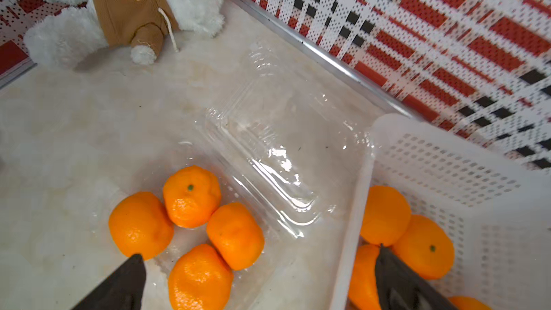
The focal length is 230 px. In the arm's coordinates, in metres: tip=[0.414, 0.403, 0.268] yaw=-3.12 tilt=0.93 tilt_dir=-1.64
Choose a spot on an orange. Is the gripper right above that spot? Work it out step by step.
Orange: pixel (201, 275)
Spot straight below the gripper: (235, 264)
Gap right in the image ≈ -0.037 m
Gap up in the image ≈ -0.010 m
Image right, in the arm's axes = (cos(yaw), sin(yaw)) = (cos(-3.12), sin(-3.12)) = (-1.000, -0.022)
Image up, in the arm's axes = (-sin(yaw), cos(yaw)) = (0.022, -1.000)
Move = gap right · image right + gap up · image up = -0.037 · (-1.000, -0.022) + (-0.010) · (0.022, -1.000) = (0.037, 0.011) m
New position = tip + move = (0.414, 0.403) + (0.037, 0.011) = (0.451, 0.414) m
Length of the move = √(0.037² + 0.011²) = 0.039 m
Lined up (within 0.02 m)? 0.039 ≥ 0.02, so no
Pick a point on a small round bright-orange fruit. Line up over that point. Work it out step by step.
Small round bright-orange fruit: pixel (141, 226)
Spot straight below the gripper: (235, 264)
Gap right in the image ≈ -0.110 m
Gap up in the image ≈ 0.036 m
Image right, in the arm's axes = (cos(yaw), sin(yaw)) = (cos(-3.12), sin(-3.12)) = (-1.000, -0.022)
Image up, in the arm's axes = (-sin(yaw), cos(yaw)) = (0.022, -1.000)
Move = gap right · image right + gap up · image up = -0.110 · (-1.000, -0.022) + 0.036 · (0.022, -1.000) = (0.111, -0.034) m
New position = tip + move = (0.414, 0.403) + (0.111, -0.034) = (0.525, 0.369) m
Length of the move = √(0.111² + (-0.034)²) = 0.116 m
Already lined up (within 0.02 m)? 0.116 ≥ 0.02, so no
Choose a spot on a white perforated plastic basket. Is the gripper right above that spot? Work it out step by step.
White perforated plastic basket: pixel (508, 221)
Spot straight below the gripper: (235, 264)
Gap right in the image ≈ 0.377 m
Gap up in the image ≈ 0.053 m
Image right, in the arm's axes = (cos(yaw), sin(yaw)) = (cos(-3.12), sin(-3.12)) = (-1.000, -0.022)
Image up, in the arm's axes = (-sin(yaw), cos(yaw)) = (0.022, -1.000)
Move = gap right · image right + gap up · image up = 0.377 · (-1.000, -0.022) + 0.053 · (0.022, -1.000) = (-0.376, -0.061) m
New position = tip + move = (0.414, 0.403) + (-0.376, -0.061) = (0.038, 0.342) m
Length of the move = √((-0.376)² + (-0.061)²) = 0.381 m
Lined up (within 0.02 m)? 0.381 ≥ 0.02, so no
